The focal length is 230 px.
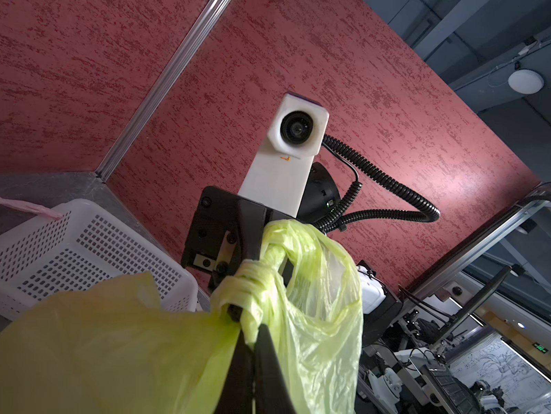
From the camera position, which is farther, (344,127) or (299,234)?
(344,127)

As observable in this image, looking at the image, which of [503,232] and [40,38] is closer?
[40,38]

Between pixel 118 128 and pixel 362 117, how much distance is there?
78.3 cm

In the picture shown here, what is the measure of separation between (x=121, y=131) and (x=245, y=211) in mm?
829

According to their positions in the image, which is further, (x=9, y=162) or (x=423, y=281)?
(x=423, y=281)

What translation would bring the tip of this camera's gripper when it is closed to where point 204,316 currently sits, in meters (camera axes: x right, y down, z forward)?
(-0.024, -0.003, 0.009)

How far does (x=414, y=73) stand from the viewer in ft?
2.295

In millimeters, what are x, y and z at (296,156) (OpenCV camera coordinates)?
(13, -31, 157)

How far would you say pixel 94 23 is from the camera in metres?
0.451

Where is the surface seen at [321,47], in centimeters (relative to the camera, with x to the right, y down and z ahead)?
(13.3, -44.4, 70.6)

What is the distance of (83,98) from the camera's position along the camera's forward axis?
0.547 meters

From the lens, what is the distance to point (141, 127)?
0.771 m

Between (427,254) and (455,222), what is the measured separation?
0.119 m

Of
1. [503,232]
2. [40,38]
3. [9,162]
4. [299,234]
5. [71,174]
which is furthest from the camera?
[503,232]

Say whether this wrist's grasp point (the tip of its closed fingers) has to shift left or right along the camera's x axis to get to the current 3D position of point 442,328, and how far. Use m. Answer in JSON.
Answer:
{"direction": "right", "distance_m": 0.412}

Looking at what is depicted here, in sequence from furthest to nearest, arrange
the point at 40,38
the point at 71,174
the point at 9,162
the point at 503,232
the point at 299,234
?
the point at 503,232
the point at 71,174
the point at 9,162
the point at 40,38
the point at 299,234

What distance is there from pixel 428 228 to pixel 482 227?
0.139 metres

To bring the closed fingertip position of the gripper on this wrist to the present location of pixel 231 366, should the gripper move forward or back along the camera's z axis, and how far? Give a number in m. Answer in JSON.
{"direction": "back", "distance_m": 0.024}

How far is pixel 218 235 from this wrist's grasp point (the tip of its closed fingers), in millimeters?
83

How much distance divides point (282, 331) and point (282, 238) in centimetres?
4.3

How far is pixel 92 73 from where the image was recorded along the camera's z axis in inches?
20.52

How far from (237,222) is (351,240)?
69.6 cm

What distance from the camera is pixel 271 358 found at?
0.076 metres

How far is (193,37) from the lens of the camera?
2.297 ft

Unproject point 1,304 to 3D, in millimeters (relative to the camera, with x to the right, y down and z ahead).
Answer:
(-422, 140, 317)

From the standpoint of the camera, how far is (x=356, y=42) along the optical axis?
0.698 m

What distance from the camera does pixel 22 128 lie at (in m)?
0.475
